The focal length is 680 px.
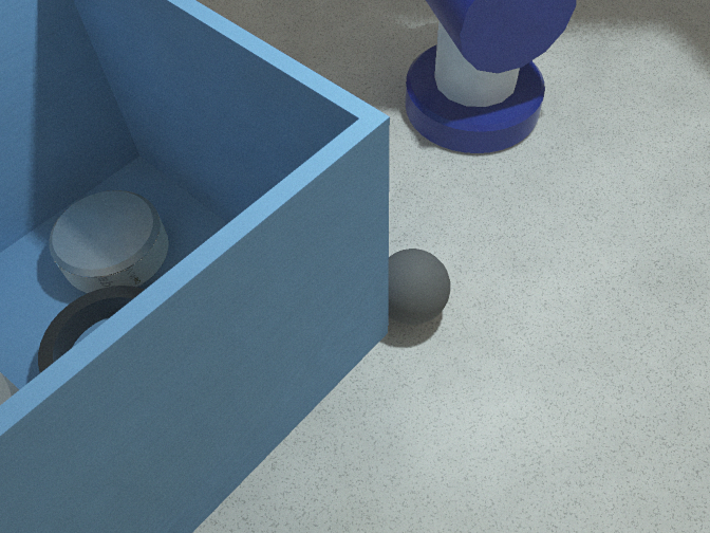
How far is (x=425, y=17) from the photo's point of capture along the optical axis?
0.731 metres

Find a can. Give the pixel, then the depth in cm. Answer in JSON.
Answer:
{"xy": [109, 241], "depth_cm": 52.6}

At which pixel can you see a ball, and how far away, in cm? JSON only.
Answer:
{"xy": [416, 287], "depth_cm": 47.5}

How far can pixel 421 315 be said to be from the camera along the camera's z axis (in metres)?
0.484

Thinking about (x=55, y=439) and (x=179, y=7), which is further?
(x=179, y=7)

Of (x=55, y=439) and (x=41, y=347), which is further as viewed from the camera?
(x=41, y=347)

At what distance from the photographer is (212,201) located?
22.27 inches

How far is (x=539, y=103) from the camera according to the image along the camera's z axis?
0.604 meters

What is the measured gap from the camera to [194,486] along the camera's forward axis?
401 millimetres

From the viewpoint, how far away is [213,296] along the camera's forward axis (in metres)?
0.303

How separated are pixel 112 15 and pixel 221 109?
0.106 metres

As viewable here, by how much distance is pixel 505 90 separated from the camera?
0.594 meters

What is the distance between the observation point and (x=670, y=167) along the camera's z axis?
23.55 inches

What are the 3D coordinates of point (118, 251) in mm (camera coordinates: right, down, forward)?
(-179, -12, 520)

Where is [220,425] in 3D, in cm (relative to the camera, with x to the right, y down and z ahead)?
(-7.5, 8.9, 38.1)

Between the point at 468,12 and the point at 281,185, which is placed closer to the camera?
the point at 281,185

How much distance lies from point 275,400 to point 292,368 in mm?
25

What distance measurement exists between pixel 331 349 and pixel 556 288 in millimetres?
199

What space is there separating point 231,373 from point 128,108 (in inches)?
11.88
